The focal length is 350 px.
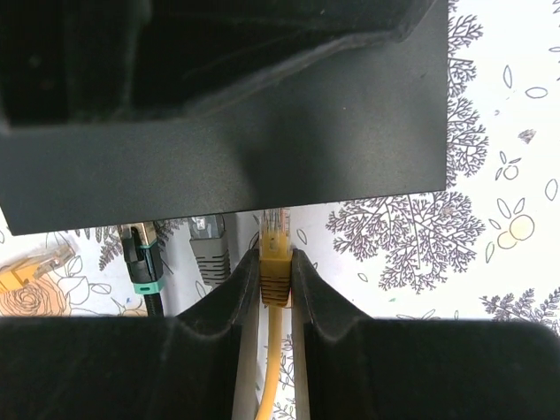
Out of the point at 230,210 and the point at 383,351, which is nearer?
the point at 383,351

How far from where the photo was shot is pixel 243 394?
0.242ft

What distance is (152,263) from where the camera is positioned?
0.147 metres

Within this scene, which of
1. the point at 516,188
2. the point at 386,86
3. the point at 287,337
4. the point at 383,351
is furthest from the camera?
the point at 287,337

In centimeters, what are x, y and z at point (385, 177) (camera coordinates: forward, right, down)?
(11.4, 3.5, -1.1)

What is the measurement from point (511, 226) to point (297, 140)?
9.8cm

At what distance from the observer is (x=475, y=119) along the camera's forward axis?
0.424ft

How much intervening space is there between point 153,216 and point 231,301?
0.052m

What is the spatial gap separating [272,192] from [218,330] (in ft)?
0.196

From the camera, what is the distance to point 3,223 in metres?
0.158

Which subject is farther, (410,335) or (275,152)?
(275,152)

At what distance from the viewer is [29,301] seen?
170mm

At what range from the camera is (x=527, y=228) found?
14.1 centimetres

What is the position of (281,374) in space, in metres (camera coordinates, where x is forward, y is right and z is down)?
(0.173, 0.001, 0.082)

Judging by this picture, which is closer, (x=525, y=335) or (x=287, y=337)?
(x=525, y=335)

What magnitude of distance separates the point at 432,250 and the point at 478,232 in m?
0.020

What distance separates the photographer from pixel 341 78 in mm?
106

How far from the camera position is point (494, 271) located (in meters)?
0.147

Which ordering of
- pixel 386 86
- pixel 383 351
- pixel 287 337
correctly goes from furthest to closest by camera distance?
1. pixel 287 337
2. pixel 386 86
3. pixel 383 351

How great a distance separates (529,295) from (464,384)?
0.153 meters

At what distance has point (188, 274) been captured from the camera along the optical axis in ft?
0.520

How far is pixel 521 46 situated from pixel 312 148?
0.273 ft

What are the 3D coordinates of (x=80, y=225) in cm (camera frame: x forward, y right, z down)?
(12.7, -7.4, 0.6)
